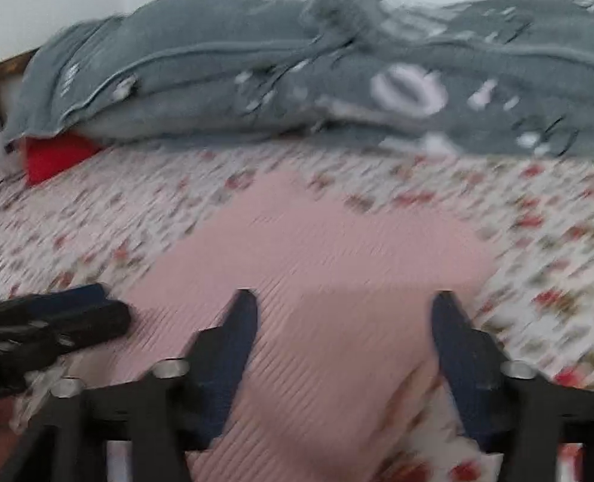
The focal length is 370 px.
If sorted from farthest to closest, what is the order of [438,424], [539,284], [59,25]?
[59,25] → [539,284] → [438,424]

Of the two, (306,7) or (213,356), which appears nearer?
(213,356)

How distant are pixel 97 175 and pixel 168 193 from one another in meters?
0.307

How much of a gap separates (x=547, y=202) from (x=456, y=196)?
9.7 centimetres

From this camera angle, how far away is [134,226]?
411 mm

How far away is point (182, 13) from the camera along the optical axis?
1.880 ft

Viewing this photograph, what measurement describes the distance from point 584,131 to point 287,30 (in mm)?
470

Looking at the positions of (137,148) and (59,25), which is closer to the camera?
(137,148)

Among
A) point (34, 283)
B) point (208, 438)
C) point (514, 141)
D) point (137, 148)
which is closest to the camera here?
point (208, 438)

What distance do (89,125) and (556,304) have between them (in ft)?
2.851

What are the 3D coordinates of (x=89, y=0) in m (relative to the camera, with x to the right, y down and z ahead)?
(-0.740, -0.771, 0.901)

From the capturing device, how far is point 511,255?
254mm

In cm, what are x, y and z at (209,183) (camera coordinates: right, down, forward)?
(-12.2, -7.7, 49.8)

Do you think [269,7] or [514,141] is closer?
[514,141]

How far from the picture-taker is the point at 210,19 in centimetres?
55.3

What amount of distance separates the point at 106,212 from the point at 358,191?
0.350 m

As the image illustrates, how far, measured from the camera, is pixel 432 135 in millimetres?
431

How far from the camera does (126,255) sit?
0.362 meters

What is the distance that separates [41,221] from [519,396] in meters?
0.655

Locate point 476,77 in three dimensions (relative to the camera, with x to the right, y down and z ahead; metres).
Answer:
(0.218, -0.200, 0.382)

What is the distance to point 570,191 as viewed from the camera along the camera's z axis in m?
0.303

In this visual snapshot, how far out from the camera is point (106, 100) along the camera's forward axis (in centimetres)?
61.6

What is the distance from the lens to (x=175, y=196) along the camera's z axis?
471 millimetres
